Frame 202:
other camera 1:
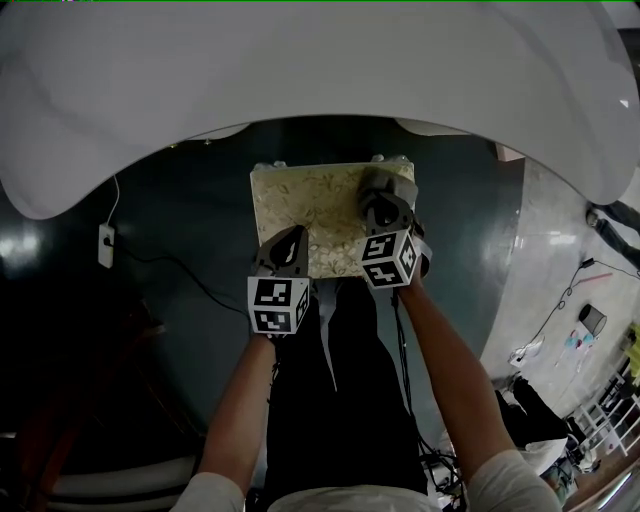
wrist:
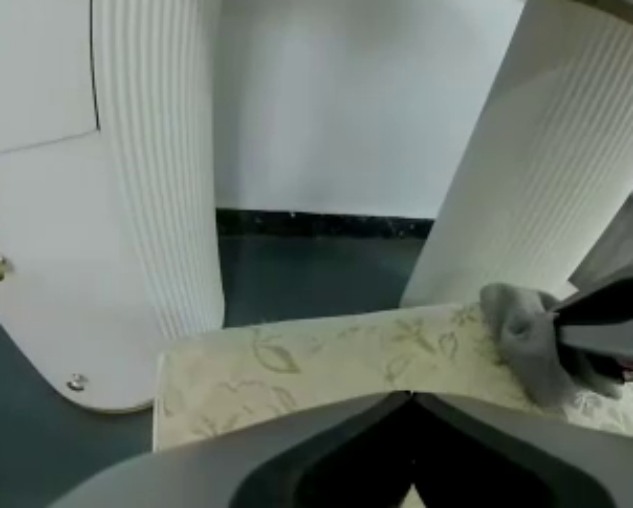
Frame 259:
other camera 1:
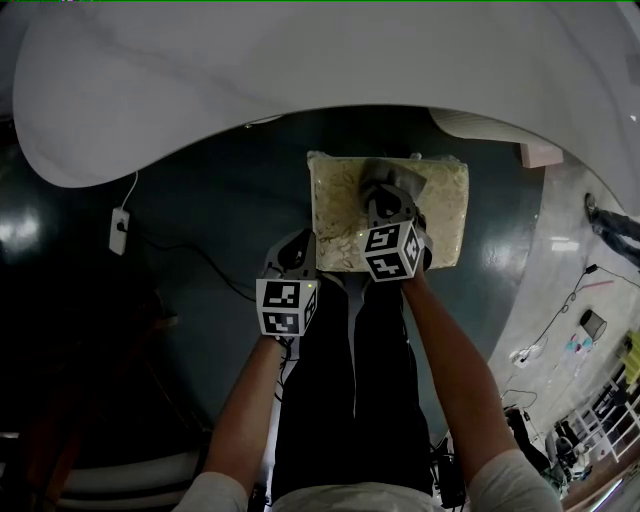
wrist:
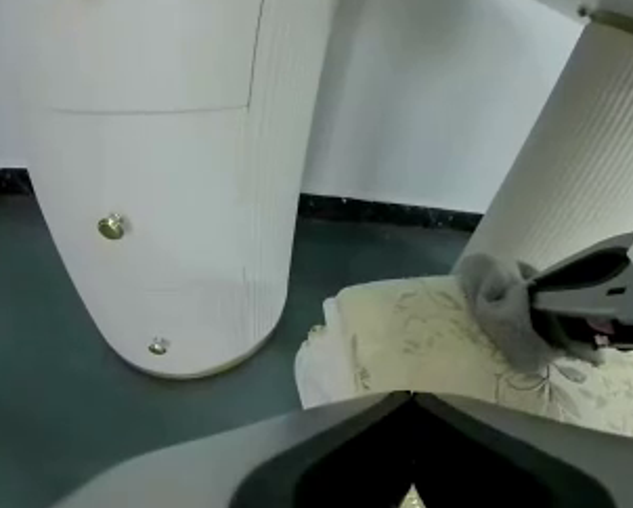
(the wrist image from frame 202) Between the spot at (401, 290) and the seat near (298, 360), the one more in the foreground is the seat near (298, 360).
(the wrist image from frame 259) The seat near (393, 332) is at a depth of 19.7 cm.
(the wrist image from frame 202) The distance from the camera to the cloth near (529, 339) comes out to 17.7 cm.
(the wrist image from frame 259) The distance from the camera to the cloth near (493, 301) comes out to 20.1 cm.
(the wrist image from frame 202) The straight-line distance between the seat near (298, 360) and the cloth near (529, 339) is 15.1 cm.
